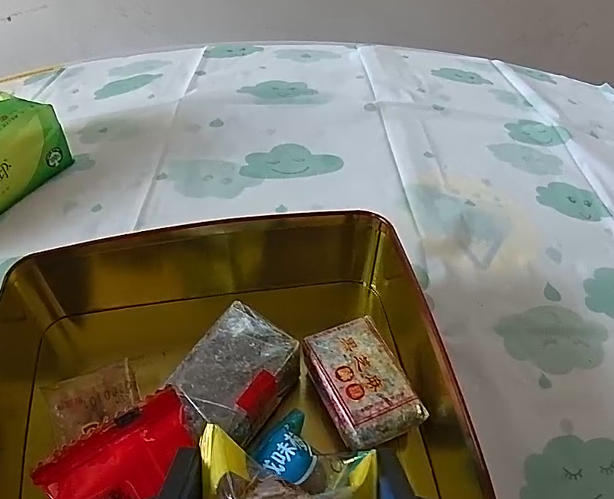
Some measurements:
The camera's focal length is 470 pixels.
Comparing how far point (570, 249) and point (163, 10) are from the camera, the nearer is point (570, 249).
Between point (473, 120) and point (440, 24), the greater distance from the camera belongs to point (440, 24).
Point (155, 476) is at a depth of 13 cm.
